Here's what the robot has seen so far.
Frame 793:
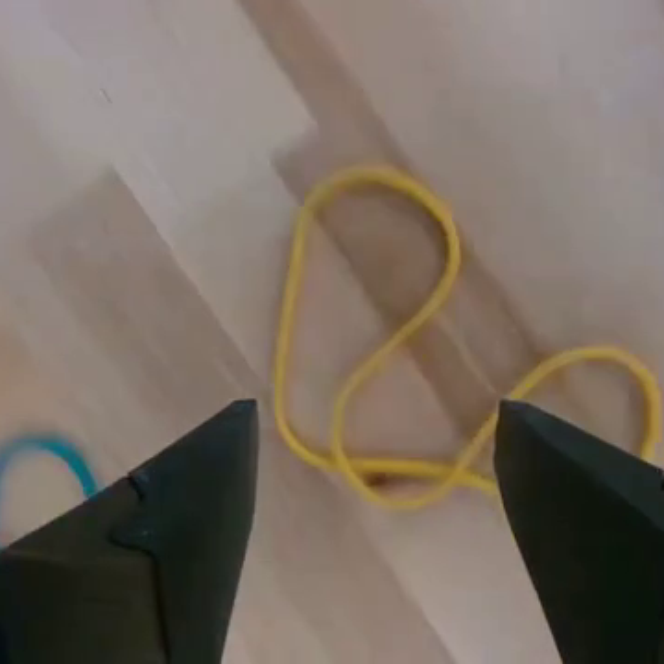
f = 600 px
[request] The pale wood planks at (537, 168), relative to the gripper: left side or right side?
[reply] right
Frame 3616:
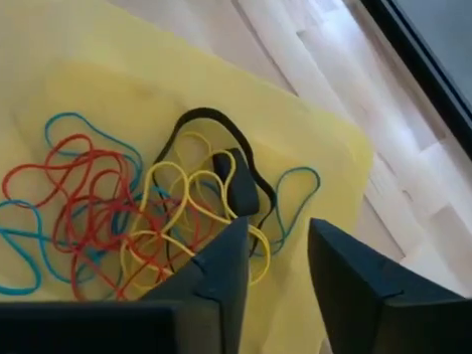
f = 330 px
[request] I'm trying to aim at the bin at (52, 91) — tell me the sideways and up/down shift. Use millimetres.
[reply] 163 to the left, 32 up
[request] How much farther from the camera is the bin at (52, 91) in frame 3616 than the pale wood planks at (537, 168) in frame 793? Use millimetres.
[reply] 123
